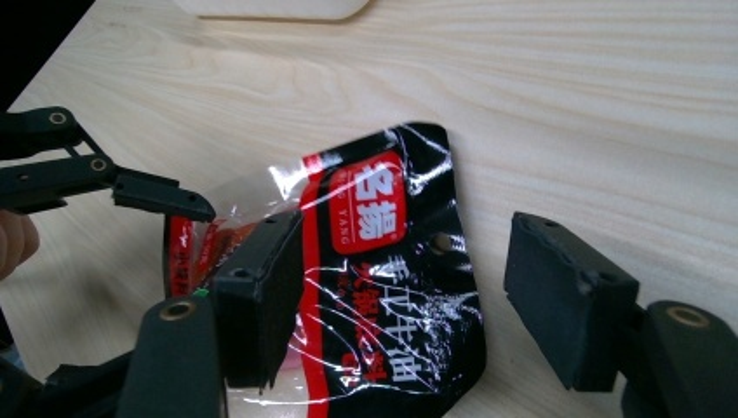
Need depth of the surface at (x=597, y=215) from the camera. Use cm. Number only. 13.0
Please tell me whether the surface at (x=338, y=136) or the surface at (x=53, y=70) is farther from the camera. surface at (x=53, y=70)
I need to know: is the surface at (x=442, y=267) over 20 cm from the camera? No
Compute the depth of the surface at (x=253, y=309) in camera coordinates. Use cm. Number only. 6.7
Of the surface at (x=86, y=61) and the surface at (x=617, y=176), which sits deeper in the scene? surface at (x=86, y=61)
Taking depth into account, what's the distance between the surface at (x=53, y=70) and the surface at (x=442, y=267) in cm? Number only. 58.0
